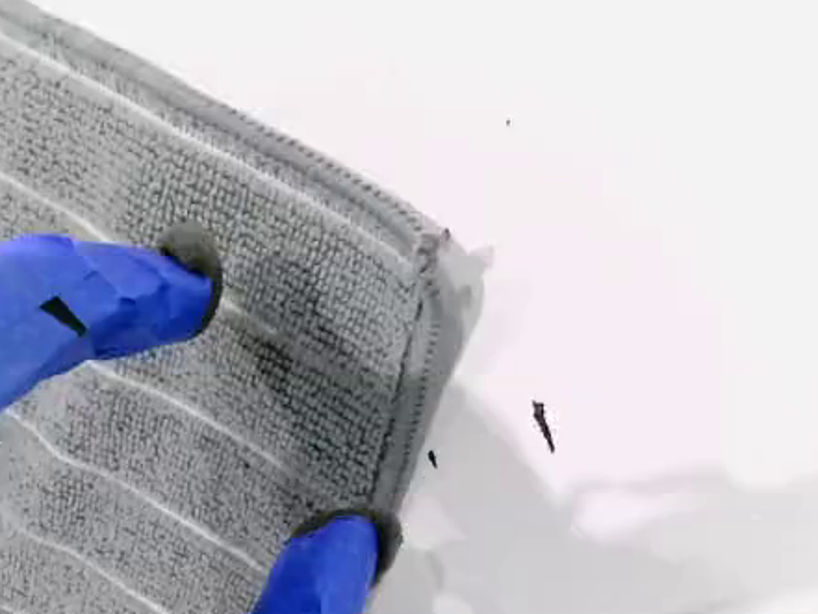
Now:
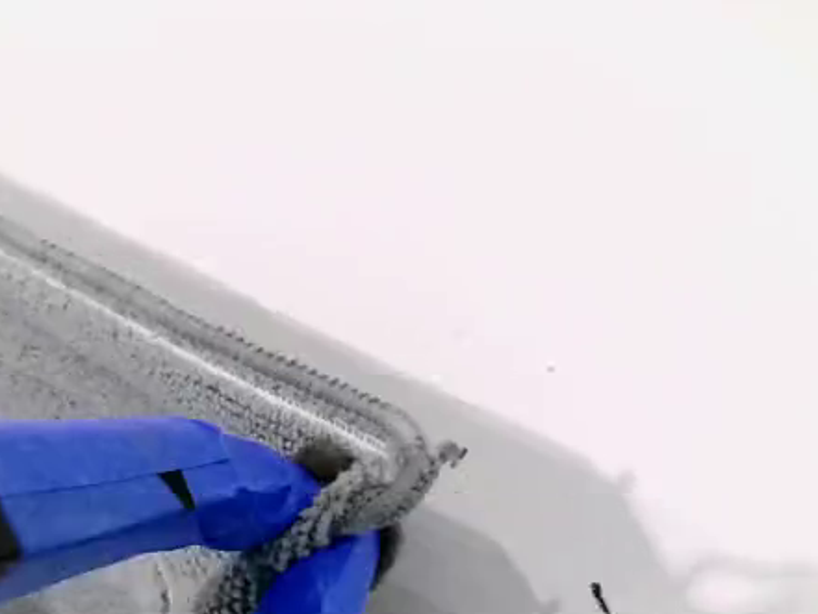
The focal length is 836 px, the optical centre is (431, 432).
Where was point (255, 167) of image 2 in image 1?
out of view
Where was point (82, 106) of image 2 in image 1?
out of view
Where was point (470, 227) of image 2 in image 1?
out of view
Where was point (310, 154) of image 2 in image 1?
out of view
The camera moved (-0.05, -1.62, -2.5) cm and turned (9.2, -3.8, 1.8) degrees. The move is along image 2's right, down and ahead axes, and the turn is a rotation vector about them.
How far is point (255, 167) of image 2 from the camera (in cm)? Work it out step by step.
Match in image 1: out of view, so can't triangulate
Depth ≈ 16.7 cm
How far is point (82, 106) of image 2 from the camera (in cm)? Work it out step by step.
Match in image 1: out of view, so can't triangulate
Depth ≈ 18.0 cm
